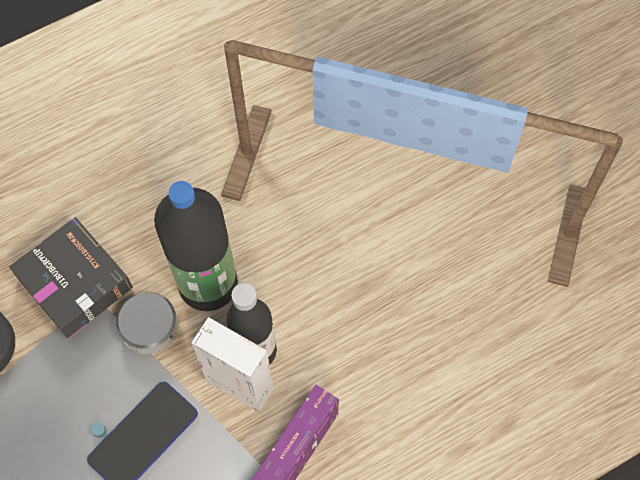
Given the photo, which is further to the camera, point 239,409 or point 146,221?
point 146,221

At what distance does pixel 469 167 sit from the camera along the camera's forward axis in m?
1.683

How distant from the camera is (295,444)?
1431mm

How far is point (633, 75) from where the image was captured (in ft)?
5.719

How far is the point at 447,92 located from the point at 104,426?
650 millimetres

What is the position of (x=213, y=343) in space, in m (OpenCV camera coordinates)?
(-0.134, 0.130, 1.386)

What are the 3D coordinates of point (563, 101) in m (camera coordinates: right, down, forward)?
(0.381, -0.217, 1.726)

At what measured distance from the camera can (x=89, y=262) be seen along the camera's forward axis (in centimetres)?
157.6

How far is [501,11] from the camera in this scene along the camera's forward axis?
1.792 metres

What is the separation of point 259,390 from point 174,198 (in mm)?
301

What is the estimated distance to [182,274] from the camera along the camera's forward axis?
4.826 feet

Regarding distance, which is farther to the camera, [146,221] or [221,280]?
[146,221]

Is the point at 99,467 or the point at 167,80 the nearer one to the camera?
the point at 99,467

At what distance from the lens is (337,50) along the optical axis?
1.767 metres

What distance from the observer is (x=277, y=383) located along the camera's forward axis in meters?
1.555

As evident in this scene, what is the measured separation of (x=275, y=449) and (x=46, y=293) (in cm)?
40.4

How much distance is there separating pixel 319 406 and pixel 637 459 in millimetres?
991

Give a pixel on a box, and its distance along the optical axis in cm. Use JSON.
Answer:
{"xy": [71, 277], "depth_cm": 156.7}
